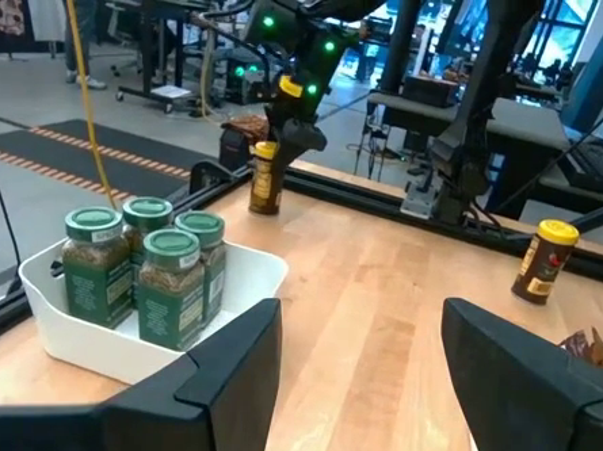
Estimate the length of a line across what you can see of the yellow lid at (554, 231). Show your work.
Real size: about 4.8 cm
Edges: (538, 227), (577, 237)
Size in the image = sqrt((577 - 538)^2 + (237 - 227)^2) = 40 px
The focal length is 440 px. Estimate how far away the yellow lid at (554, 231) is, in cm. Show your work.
Depth = focal length * real size / size in the image = 440 * 4.8 / 40 = 52.8 cm
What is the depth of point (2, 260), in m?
1.853
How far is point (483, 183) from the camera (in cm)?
70.9
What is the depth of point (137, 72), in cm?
505.7
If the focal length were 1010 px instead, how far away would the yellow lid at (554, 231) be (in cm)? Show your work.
Depth = focal length * real size / size in the image = 1010 * 4.8 / 40 = 121.2 cm
